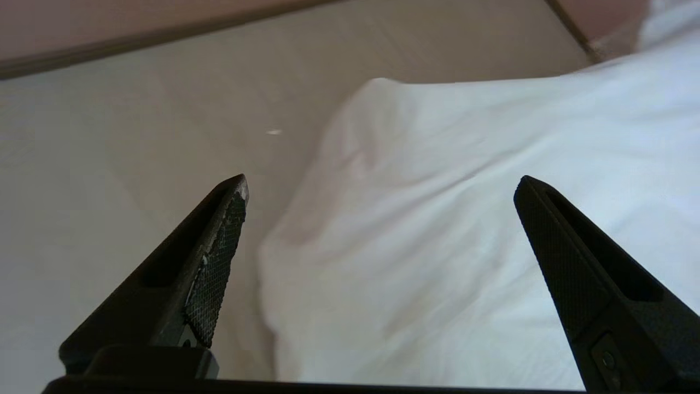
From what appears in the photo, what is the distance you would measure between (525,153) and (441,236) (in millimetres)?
108

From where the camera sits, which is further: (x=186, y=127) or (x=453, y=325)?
(x=186, y=127)

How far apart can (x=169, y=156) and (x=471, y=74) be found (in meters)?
1.14

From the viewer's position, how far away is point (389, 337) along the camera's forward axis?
36.8 cm

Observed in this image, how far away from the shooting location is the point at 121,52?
2.670ft

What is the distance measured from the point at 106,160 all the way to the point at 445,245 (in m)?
0.72

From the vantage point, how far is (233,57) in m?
0.94

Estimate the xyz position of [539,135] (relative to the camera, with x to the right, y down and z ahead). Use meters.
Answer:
(0.171, -0.062, 0.323)

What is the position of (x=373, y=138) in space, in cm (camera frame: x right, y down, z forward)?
(2.4, -7.3, 40.3)

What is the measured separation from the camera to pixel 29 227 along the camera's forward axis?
0.64 meters

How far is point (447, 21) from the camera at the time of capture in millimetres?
1456

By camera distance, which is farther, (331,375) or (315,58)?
(315,58)

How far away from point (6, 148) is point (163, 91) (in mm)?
309

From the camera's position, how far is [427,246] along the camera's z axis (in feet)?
1.15

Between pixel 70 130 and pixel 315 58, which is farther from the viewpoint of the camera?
pixel 315 58

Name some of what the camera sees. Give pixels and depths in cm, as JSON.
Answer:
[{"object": "duvet", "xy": [464, 219], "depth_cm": 33.5}]

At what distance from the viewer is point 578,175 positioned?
31.9 centimetres

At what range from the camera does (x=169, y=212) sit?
2.441ft
